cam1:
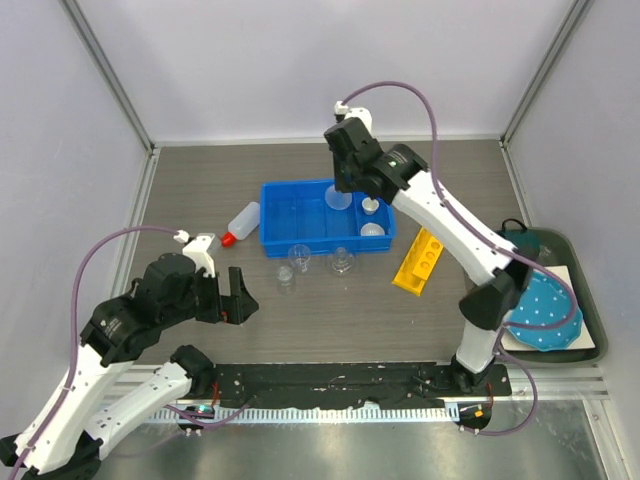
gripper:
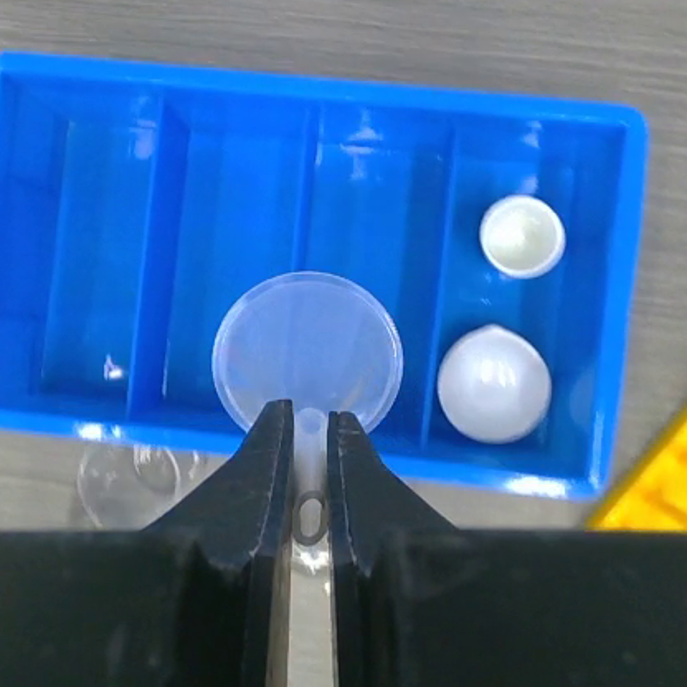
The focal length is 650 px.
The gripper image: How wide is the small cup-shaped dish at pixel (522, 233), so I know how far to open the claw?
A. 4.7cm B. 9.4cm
A
